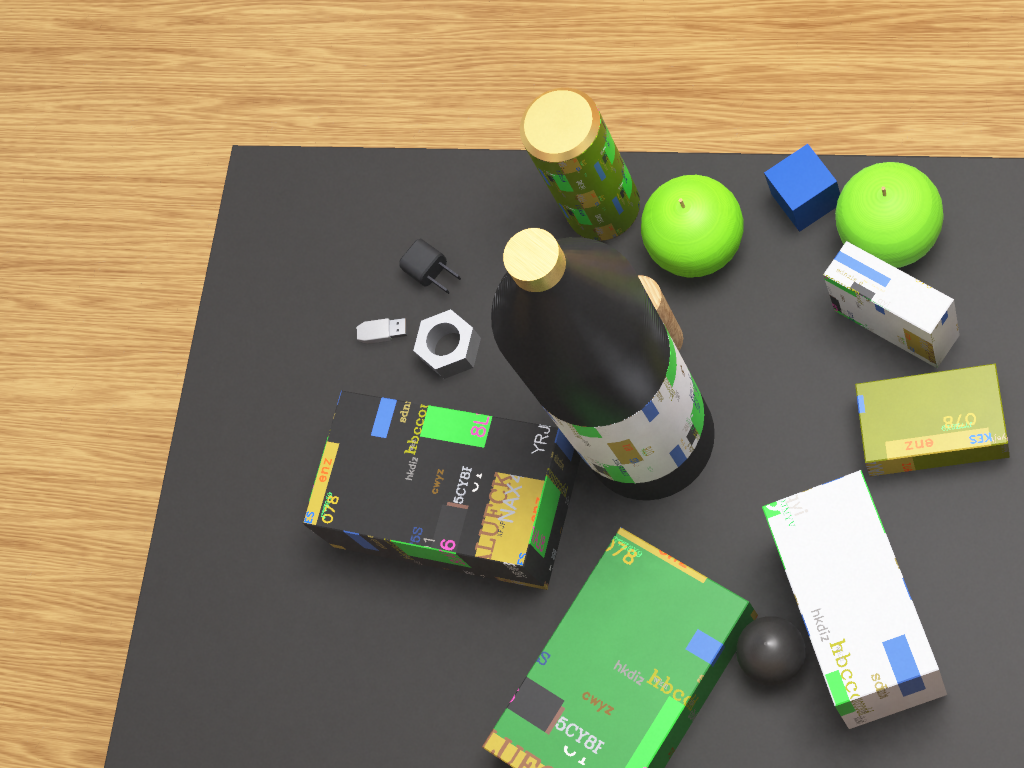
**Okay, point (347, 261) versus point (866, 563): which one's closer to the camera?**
point (866, 563)

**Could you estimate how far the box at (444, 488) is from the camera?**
1.3 m

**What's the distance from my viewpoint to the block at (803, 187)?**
1.3 m

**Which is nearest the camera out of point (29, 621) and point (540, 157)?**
point (540, 157)

